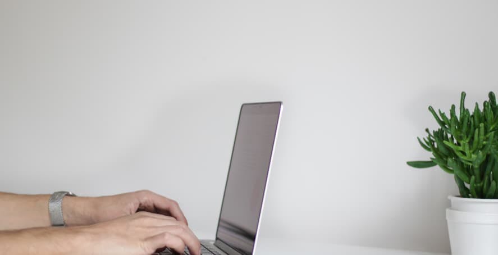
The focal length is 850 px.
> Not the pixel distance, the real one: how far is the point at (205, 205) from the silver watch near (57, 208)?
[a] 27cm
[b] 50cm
[a]
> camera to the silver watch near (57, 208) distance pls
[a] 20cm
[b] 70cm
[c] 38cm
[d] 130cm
[d]
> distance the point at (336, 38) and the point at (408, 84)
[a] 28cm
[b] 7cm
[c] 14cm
[c]
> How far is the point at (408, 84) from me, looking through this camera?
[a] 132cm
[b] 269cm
[a]
